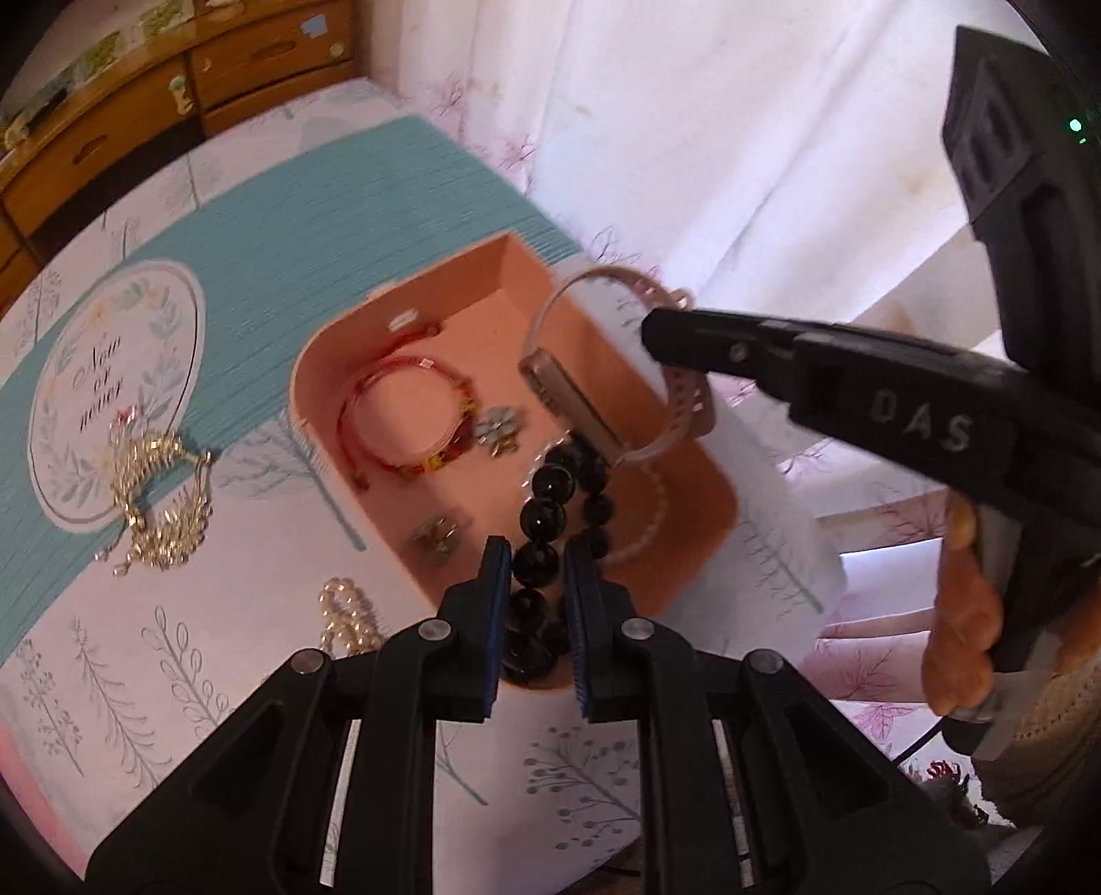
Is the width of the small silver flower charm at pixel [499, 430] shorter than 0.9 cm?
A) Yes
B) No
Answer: B
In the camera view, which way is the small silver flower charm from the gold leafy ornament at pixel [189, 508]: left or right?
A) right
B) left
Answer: A
